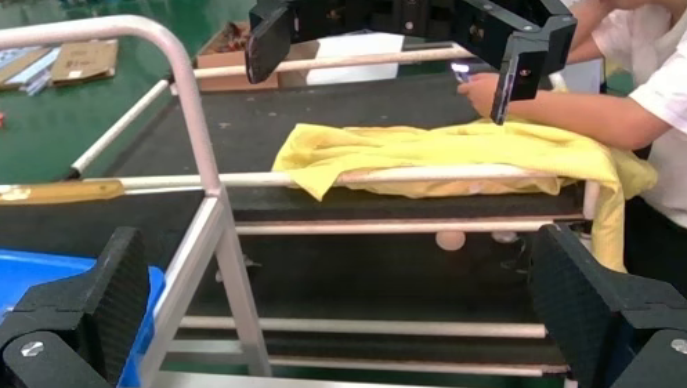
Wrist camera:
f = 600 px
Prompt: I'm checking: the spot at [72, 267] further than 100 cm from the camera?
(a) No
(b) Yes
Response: (a)

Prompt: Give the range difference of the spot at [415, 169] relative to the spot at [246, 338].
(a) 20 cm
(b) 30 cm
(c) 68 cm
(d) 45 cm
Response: (a)

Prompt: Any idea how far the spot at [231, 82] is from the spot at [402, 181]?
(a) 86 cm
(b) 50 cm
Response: (a)

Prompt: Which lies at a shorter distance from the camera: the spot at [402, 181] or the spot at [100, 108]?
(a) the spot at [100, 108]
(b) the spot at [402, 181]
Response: (b)

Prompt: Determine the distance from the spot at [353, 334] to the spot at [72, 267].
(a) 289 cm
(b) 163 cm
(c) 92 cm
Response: (c)

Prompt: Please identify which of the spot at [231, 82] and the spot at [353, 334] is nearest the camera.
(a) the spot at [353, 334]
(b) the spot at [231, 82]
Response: (a)

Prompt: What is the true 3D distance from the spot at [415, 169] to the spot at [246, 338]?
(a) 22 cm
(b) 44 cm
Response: (b)

